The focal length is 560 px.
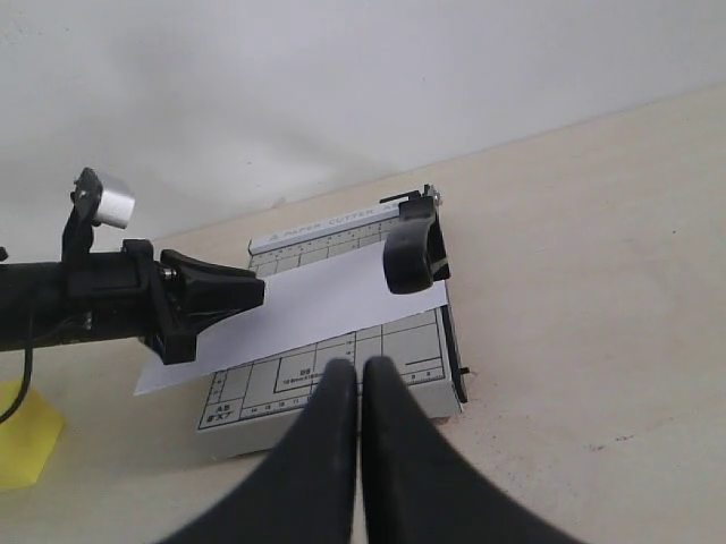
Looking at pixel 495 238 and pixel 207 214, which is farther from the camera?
pixel 207 214

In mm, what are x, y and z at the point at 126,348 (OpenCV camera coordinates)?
(-232, 99, 555)

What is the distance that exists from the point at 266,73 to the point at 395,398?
0.55 m

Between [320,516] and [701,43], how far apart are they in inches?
25.52

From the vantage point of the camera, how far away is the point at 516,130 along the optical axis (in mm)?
625

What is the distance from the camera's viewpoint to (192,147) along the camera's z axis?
653 millimetres

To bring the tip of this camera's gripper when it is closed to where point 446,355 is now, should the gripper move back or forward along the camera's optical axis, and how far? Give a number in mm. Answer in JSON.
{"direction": "forward", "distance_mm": 237}

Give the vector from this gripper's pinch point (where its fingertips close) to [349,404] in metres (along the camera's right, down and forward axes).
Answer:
(-0.001, -0.005, -0.024)

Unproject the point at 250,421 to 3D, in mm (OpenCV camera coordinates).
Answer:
(-73, 114, 369)

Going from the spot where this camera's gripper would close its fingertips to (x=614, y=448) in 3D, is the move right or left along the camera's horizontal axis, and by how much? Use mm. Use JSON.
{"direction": "right", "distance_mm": 141}

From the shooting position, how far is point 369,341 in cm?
39.1

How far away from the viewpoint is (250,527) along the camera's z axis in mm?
61

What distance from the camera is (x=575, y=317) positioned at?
0.40 metres

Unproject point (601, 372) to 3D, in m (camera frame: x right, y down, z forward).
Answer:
(0.152, 0.079, 0.356)

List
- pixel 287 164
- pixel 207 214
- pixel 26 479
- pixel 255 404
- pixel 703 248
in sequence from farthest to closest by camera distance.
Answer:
pixel 207 214 > pixel 287 164 > pixel 26 479 > pixel 703 248 > pixel 255 404

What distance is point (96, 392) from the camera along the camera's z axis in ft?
1.68

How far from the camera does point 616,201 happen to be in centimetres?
48.7

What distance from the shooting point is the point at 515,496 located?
31.1 centimetres

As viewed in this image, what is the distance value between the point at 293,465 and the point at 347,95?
1.855ft

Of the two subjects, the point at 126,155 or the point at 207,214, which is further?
the point at 207,214

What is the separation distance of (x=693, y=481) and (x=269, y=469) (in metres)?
0.29

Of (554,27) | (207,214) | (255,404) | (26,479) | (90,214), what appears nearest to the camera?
(90,214)

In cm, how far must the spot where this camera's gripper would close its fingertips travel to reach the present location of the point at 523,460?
24.4

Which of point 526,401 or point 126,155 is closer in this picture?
point 526,401

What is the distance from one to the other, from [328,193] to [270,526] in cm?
62.6

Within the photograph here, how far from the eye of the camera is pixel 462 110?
61.3 cm

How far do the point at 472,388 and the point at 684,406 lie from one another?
12.3 cm
